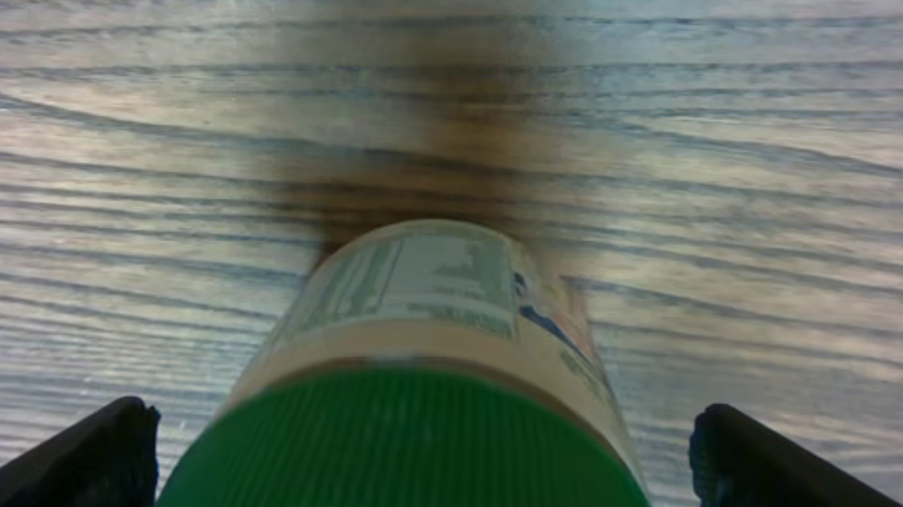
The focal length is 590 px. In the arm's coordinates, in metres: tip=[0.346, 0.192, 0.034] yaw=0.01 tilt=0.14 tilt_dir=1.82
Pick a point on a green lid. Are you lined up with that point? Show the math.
Green lid: pixel (391, 455)
Going straight down, the gripper lands at: (446, 317)
Gap right in the image ≈ -0.004 m
Gap up in the image ≈ 0.023 m (as if seen from straight overhead; perspective puts the point's pixel below the landing spot)
Image right, in the arm's axes = (cos(yaw), sin(yaw)) = (cos(0.01), sin(0.01)) = (1.000, 0.010)
Image up, in the arm's axes = (-sin(yaw), cos(yaw)) = (-0.010, 1.000)
Move = gap right × image right + gap up × image up = -0.004 × (1.000, 0.010) + 0.023 × (-0.010, 1.000) = (-0.004, 0.023) m
Target = tip + move = (0.346, 0.192) + (-0.004, 0.023) = (0.342, 0.215) m
Length of the move = √((-0.004)² + 0.023²) = 0.023 m
Lined up (within 0.02 m)? 0.023 ≥ 0.02, so no
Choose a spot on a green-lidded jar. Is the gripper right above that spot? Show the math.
Green-lidded jar: pixel (418, 426)
Going straight down, the gripper lands at: (446, 317)
Gap right in the image ≈ -0.001 m
Gap up in the image ≈ 0.024 m (as if seen from straight overhead; perspective puts the point's pixel below the landing spot)
Image right, in the arm's axes = (cos(yaw), sin(yaw)) = (cos(0.01), sin(0.01)) = (1.000, 0.010)
Image up, in the arm's axes = (-sin(yaw), cos(yaw)) = (-0.010, 1.000)
Move = gap right × image right + gap up × image up = -0.001 × (1.000, 0.010) + 0.024 × (-0.010, 1.000) = (-0.001, 0.024) m
Target = tip + move = (0.346, 0.192) + (-0.001, 0.024) = (0.345, 0.216) m
Length of the move = √((-0.001)² + 0.024²) = 0.024 m
Lined up (within 0.02 m)? 0.024 ≥ 0.02, so no
